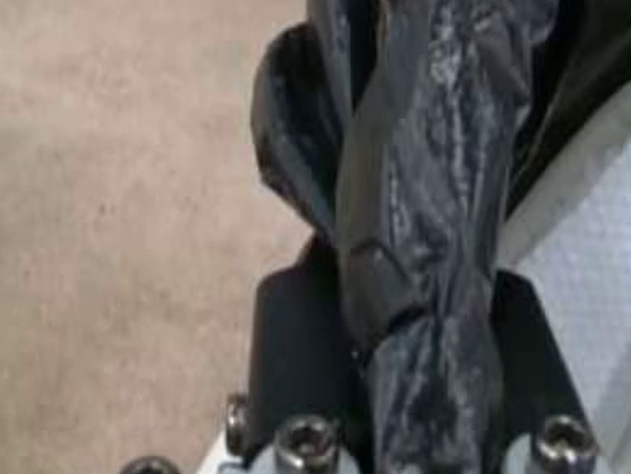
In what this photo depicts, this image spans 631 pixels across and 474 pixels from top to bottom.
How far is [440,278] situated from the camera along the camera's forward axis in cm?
9.8

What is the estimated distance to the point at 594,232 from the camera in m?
0.181

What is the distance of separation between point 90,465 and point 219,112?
23.46 inches

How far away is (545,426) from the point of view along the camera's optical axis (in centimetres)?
9.3

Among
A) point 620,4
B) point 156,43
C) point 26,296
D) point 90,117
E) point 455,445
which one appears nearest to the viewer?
point 455,445

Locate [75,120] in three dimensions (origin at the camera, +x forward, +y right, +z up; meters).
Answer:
(1.102, -0.335, 0.120)

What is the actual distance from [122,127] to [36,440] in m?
0.483

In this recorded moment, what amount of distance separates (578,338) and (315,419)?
0.363 feet

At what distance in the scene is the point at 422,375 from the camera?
9.3 cm

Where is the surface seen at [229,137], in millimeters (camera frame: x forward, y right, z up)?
(1187, -129, 111)

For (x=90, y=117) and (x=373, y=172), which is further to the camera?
(x=90, y=117)

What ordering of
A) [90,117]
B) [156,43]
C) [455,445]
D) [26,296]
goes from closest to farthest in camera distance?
[455,445], [26,296], [90,117], [156,43]

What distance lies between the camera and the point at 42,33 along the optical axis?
1.253m

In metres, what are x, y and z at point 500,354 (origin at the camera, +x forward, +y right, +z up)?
(0.108, 0.025, -0.012)

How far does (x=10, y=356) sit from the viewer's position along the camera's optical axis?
2.556ft

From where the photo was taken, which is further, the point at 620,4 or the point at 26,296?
the point at 26,296

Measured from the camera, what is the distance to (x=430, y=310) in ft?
0.316

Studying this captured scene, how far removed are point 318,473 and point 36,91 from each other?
3.693 feet

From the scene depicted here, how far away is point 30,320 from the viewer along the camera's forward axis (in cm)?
82.1

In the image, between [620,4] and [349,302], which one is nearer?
[349,302]

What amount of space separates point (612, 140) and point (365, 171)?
0.094 m

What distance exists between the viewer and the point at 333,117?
13.4 centimetres

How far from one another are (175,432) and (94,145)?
1.384 ft
